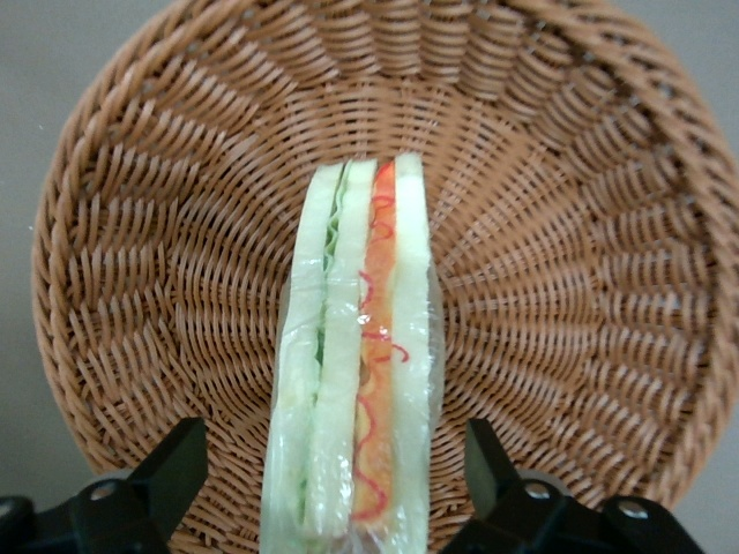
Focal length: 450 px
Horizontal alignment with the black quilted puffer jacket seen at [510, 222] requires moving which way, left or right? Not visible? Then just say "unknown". unknown
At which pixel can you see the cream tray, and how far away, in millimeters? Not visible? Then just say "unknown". unknown
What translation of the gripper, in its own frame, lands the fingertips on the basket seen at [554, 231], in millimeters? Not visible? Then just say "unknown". 98 millimetres right, 68 millimetres up and 57 millimetres forward
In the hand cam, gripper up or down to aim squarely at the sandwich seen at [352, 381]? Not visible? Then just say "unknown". Up
